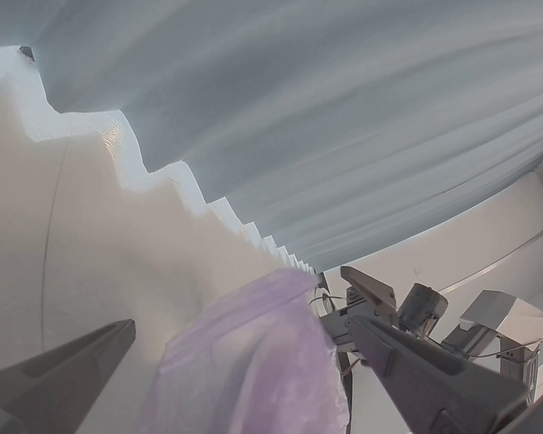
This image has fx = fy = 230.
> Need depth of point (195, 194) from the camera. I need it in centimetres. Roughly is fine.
Its depth is about 61 centimeters.
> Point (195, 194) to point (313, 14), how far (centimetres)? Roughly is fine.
Best guess: 50 centimeters.
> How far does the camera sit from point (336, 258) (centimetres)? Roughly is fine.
Depth: 184 centimeters.
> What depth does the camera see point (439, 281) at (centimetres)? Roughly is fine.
189 centimeters.
